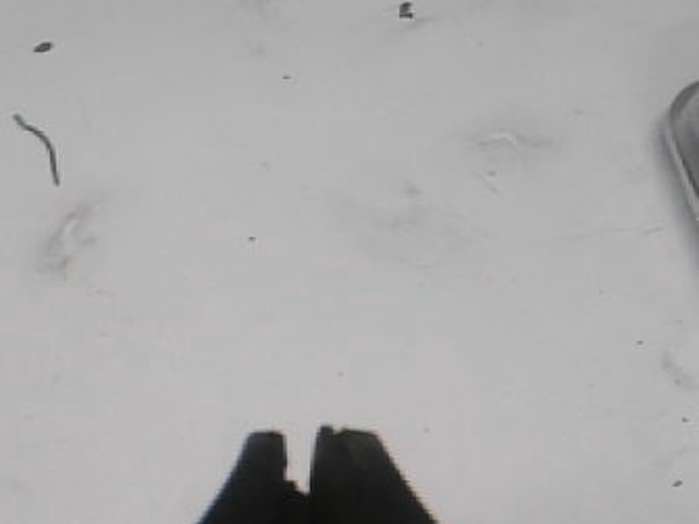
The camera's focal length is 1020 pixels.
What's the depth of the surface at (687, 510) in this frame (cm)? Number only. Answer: 35.3
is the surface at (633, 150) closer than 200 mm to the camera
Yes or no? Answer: no
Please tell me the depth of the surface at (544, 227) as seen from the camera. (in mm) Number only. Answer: 390
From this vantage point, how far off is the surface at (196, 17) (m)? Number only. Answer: 0.419
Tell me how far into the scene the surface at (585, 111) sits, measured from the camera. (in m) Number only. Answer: 0.408
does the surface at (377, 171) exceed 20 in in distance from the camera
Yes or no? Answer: no
